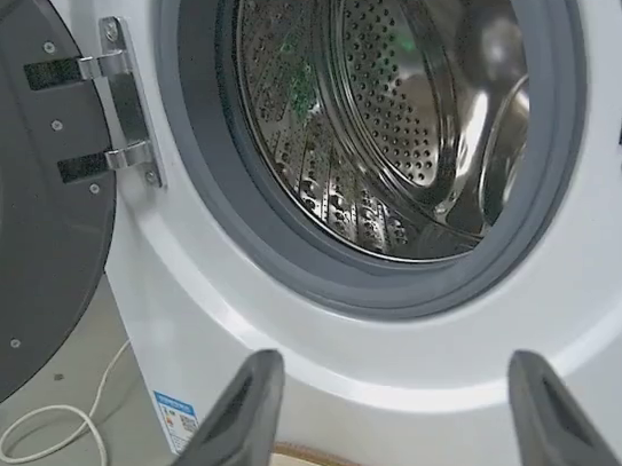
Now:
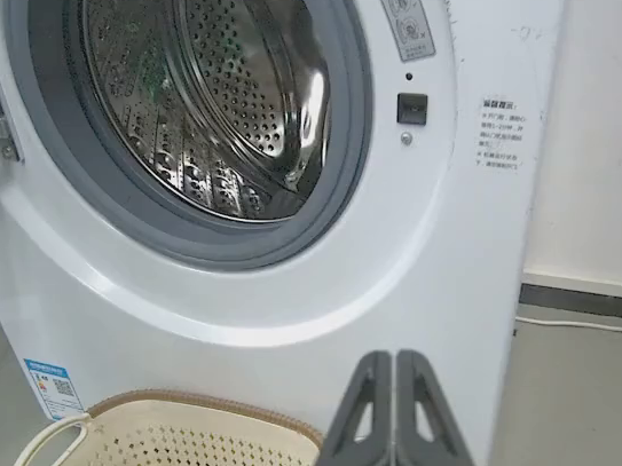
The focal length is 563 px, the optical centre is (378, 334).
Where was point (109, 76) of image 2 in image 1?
[260, 99]
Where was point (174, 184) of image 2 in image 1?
[318, 215]
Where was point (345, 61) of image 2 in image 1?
[554, 63]
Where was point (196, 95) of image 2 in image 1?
[346, 120]
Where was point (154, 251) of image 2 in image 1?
[292, 291]
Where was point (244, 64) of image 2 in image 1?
[399, 86]
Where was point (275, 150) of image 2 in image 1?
[426, 179]
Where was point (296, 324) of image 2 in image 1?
[449, 388]
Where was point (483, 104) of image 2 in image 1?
out of view
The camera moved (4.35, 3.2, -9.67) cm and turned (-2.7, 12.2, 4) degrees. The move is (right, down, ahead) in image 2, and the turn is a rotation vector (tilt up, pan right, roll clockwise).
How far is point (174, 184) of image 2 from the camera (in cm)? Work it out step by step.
Match in image 1: (318, 215)
Lens distortion: small
With the camera's turn undone = (318, 215) rotated by (2.7, -12.2, -4) degrees = (181, 189)
Shift in x = 181 − 174 = 7 px, too small to triangulate
Depth ≈ 61.2 cm
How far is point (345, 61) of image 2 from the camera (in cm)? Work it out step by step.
Match in image 1: (554, 63)
Lens distortion: small
With the camera's turn undone = (554, 63) rotated by (2.7, -12.2, -4) degrees = (412, 33)
Shift in x = 412 − 345 = 67 px
Pixels from centre = 412 − 378 = 34 px
Depth = (focal length × move right − pixels from centre × move ahead) ÷ shift = (563 × 4.35 − 34 × (-9.67)) ÷ 67 = (2449.05 − (-328.78)) ÷ 67 = 2777.83 ÷ 67 = 41.5 cm
